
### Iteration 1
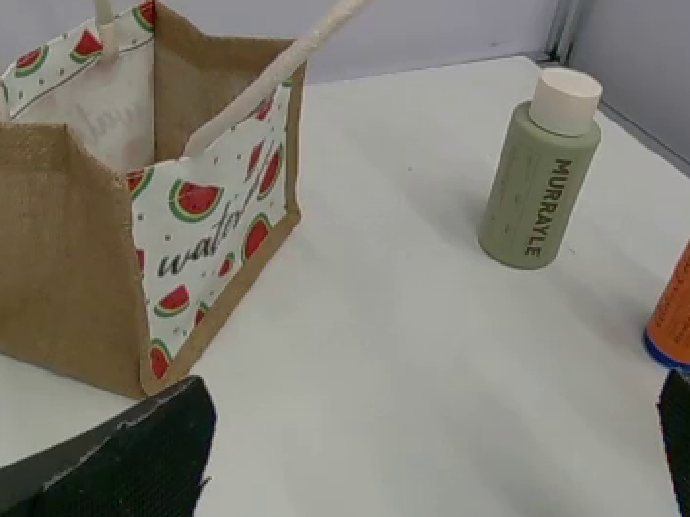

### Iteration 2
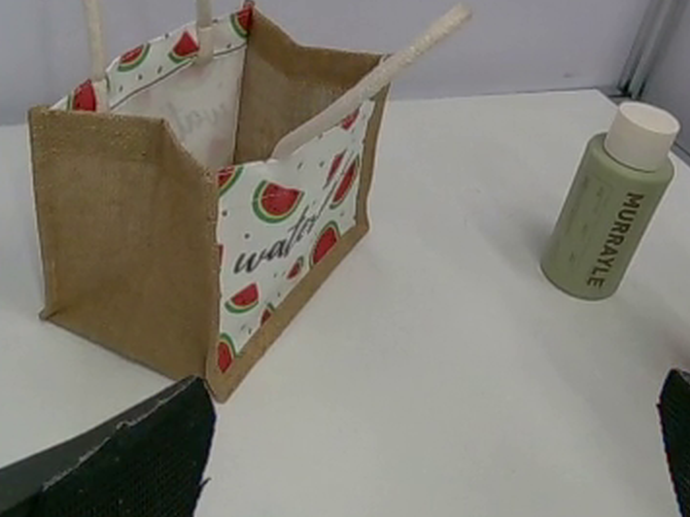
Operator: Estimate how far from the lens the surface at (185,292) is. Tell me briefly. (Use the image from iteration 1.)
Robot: The depth of the surface at (185,292) is 0.472 meters.

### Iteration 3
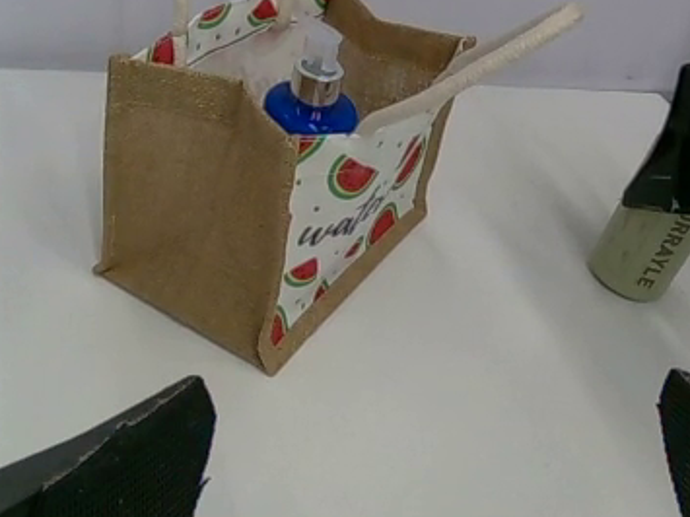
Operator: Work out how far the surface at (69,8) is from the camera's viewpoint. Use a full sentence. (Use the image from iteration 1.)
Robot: Seen from the camera, the surface at (69,8) lies at a depth of 0.679 meters.

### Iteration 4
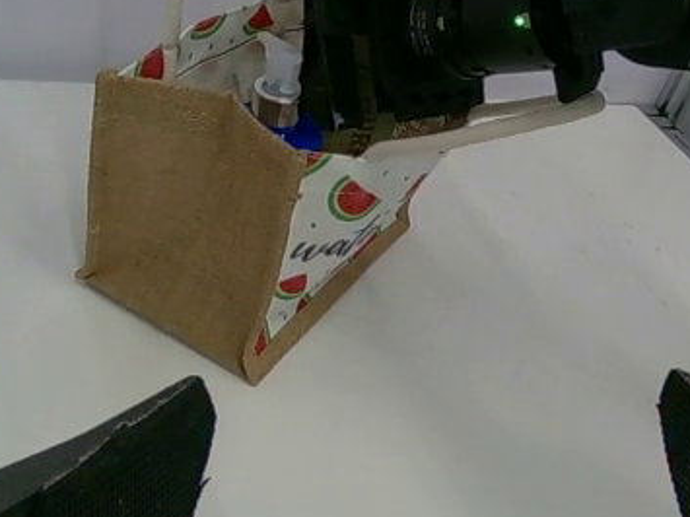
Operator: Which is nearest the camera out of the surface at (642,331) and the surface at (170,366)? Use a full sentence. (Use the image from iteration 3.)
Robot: Of the two, the surface at (642,331) and the surface at (170,366), the one nearest the camera is the surface at (170,366).

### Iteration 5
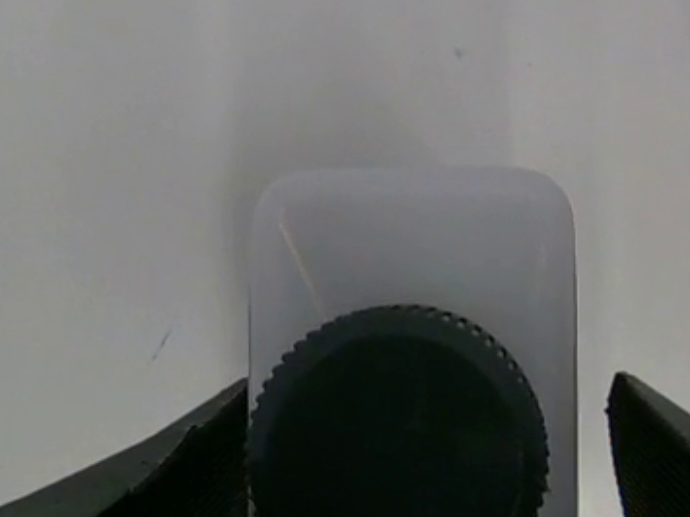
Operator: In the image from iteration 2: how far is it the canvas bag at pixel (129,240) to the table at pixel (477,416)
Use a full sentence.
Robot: The direct distance between the canvas bag at pixel (129,240) and the table at pixel (477,416) works out to 0.243 meters.

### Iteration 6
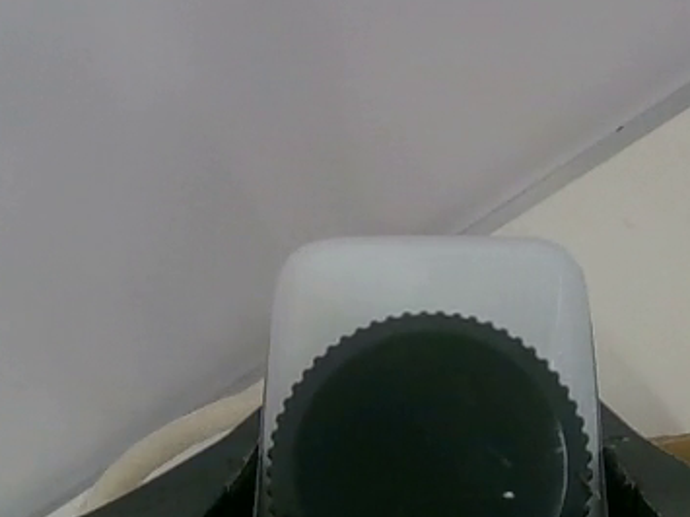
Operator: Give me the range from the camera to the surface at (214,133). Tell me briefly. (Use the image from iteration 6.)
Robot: The surface at (214,133) is at a depth of 0.369 meters.
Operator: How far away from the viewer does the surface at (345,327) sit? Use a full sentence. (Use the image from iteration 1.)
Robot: The z-distance from the camera to the surface at (345,327) is 0.544 meters.
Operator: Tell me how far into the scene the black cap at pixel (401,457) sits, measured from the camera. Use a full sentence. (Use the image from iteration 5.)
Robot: Seen from the camera, the black cap at pixel (401,457) lies at a depth of 0.090 meters.
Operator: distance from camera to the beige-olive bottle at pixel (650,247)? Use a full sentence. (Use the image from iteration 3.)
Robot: The range from the camera to the beige-olive bottle at pixel (650,247) is 0.555 meters.
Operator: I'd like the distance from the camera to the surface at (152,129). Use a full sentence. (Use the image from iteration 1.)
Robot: Seen from the camera, the surface at (152,129) lies at a depth of 0.607 meters.
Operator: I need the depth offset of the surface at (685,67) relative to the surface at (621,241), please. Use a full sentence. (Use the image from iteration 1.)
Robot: Compared with the surface at (621,241), the surface at (685,67) is farther from the lens by 0.184 meters.
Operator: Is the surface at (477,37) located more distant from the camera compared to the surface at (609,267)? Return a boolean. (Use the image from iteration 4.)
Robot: false
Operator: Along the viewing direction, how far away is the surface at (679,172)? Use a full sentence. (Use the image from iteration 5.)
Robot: The distance between the camera and the surface at (679,172) comes out to 0.241 meters.
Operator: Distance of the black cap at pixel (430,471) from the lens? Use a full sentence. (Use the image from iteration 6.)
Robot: The black cap at pixel (430,471) is at a depth of 0.078 meters.
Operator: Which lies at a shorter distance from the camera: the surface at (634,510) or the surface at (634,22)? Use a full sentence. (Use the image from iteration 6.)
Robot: Between the surface at (634,510) and the surface at (634,22), the one closer to the camera is the surface at (634,510).
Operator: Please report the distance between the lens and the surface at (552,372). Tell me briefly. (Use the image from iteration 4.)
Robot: The depth of the surface at (552,372) is 0.531 meters.
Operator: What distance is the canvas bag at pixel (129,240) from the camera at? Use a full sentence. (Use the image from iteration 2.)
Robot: From where the picture was taken, the canvas bag at pixel (129,240) is about 0.454 meters away.
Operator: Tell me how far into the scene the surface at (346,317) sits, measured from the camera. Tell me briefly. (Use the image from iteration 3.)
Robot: The depth of the surface at (346,317) is 0.519 meters.
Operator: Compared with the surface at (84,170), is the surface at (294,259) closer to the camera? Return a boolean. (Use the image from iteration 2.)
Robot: false
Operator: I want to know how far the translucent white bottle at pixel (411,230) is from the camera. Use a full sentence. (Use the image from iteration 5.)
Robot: The z-distance from the camera to the translucent white bottle at pixel (411,230) is 0.112 meters.
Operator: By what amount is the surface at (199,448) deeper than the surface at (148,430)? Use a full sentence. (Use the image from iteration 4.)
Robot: Taking the surface at (148,430) as the reference, the surface at (199,448) is farther away by 0.023 meters.
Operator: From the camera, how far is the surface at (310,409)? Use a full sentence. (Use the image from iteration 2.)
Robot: The estimated depth of the surface at (310,409) from the camera is 0.484 meters.
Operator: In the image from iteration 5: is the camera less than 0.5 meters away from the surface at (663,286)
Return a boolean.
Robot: true
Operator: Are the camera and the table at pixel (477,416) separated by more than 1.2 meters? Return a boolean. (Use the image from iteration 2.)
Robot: false
